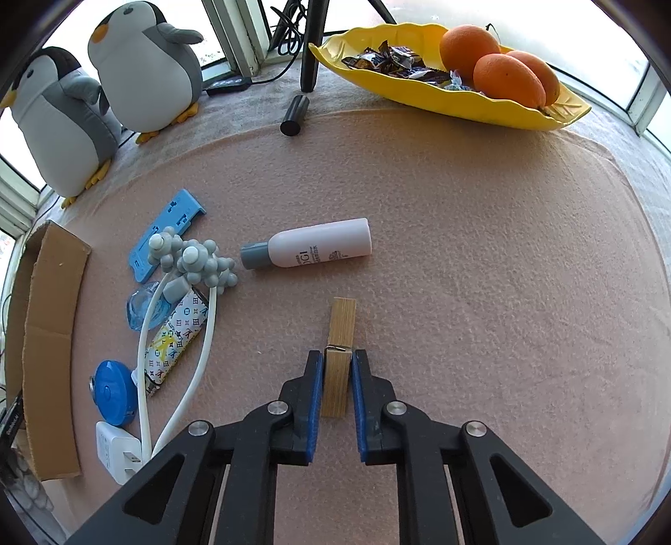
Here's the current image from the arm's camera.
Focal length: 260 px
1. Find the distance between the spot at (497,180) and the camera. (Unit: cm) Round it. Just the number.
15
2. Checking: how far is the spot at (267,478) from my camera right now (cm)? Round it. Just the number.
5
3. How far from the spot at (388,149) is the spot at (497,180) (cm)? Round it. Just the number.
9
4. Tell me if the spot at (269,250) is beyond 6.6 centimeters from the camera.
yep
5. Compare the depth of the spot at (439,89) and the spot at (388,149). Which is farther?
spot at (388,149)
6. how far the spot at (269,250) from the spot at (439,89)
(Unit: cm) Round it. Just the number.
15
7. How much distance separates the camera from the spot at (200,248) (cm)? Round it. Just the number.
11
